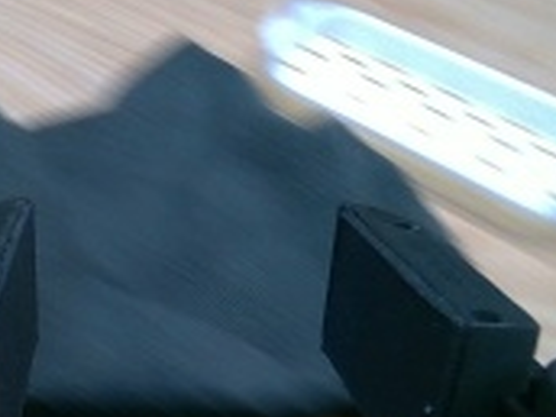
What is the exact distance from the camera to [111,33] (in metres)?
0.360

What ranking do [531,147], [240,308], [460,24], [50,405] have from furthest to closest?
[460,24] > [531,147] > [240,308] > [50,405]

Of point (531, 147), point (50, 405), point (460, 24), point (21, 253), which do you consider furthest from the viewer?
point (460, 24)

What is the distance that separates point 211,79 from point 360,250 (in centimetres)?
18.7

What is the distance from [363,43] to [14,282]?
0.301 meters

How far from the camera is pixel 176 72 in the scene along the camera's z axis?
0.273 metres

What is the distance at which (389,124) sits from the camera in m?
0.316

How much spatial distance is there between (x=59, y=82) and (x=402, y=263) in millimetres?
266

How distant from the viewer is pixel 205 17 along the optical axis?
389mm

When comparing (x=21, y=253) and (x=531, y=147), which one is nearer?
(x=21, y=253)

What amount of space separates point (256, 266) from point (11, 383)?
137mm

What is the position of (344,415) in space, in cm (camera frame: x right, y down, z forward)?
(1.5, 4.8, 16.8)

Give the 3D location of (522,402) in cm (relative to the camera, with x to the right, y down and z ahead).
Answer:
(2.5, 2.0, 8.0)

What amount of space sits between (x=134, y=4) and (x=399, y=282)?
1.100 feet

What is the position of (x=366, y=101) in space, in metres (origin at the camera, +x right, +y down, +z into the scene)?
(0.038, -0.047, 0.332)

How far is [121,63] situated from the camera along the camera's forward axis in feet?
1.119

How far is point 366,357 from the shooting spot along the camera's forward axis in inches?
3.81

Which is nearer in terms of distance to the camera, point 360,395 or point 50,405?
point 360,395

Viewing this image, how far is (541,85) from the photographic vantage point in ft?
1.291

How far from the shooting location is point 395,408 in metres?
0.089

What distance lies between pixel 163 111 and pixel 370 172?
3.01 inches

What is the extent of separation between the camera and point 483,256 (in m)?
0.287
